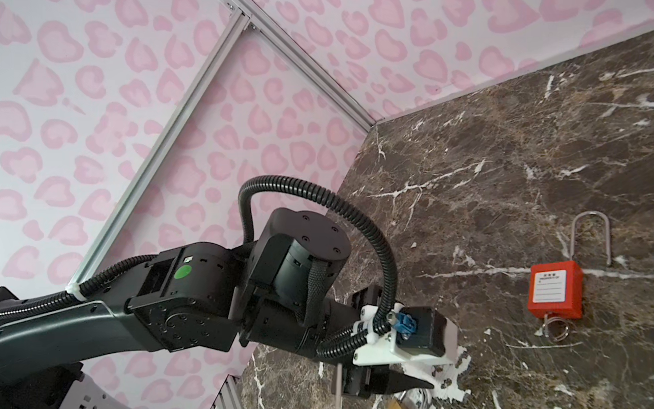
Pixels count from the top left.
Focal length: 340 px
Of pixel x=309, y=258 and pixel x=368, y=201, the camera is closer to pixel x=309, y=258.
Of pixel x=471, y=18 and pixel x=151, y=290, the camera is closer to pixel x=151, y=290.
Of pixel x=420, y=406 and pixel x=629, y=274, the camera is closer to pixel x=629, y=274.
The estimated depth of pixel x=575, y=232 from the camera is 0.334 m.
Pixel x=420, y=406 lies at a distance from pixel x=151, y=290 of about 0.307 m.
